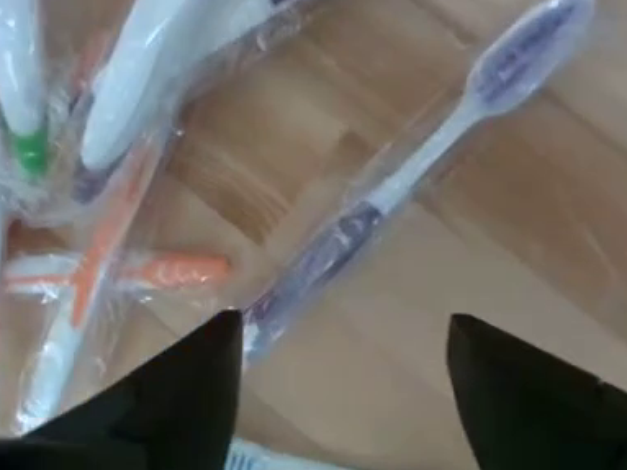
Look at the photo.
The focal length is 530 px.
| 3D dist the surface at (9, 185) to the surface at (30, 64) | 3.7 centimetres |
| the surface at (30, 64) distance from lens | 13.1 centimetres |
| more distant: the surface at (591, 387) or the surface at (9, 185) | the surface at (9, 185) |
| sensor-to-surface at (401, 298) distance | 14.7 centimetres |
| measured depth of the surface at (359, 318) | 15.2 centimetres |
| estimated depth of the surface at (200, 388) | 7.4 centimetres |
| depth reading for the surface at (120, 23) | 14.6 centimetres |
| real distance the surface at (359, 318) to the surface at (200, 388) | 8.3 centimetres |
